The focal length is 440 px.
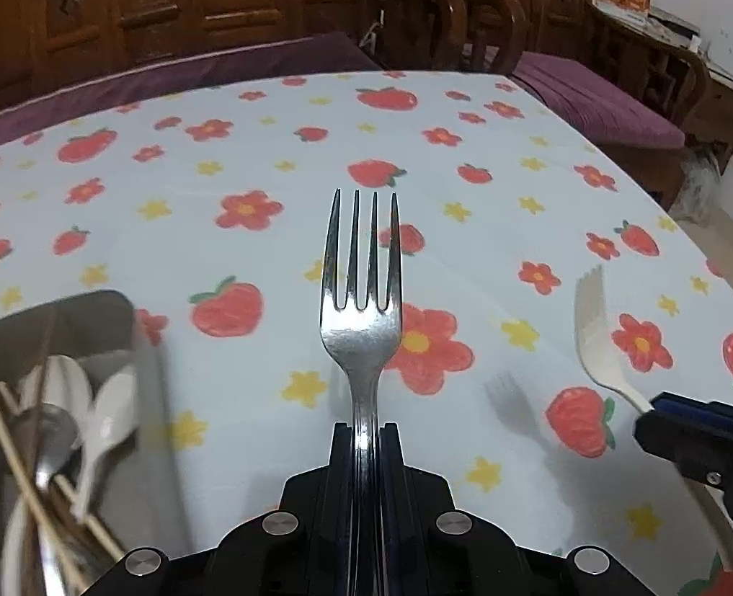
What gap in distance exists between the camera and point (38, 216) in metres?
0.346

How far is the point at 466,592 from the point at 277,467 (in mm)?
172

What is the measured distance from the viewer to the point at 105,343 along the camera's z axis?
0.782ft

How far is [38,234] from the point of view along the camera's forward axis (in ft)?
1.078

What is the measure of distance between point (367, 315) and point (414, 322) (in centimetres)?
14.6

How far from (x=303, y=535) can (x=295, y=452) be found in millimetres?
155

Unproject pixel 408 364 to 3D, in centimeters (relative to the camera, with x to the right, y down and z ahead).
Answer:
(2.6, 4.0, 26.8)

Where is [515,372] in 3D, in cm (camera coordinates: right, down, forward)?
(9.5, 4.6, 26.8)

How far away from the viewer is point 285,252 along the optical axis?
326 mm

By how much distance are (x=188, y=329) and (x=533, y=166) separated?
1.275 feet

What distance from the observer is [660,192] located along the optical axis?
3.438 ft

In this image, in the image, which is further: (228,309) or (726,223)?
(726,223)

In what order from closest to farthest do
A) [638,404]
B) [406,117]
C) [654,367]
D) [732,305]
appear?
[638,404], [654,367], [732,305], [406,117]

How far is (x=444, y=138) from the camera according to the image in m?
0.471

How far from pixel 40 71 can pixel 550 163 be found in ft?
4.144

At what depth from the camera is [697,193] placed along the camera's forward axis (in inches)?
52.24

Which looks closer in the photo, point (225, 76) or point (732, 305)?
point (732, 305)

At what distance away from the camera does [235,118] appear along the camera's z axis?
0.476 m

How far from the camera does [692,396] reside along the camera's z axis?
26.3cm

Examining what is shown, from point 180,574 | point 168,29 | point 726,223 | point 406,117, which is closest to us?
point 180,574

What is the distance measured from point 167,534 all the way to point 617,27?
64.00 inches

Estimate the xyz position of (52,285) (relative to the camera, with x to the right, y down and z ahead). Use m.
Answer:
(-0.249, -0.015, 0.289)

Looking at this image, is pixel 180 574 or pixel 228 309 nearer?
pixel 180 574
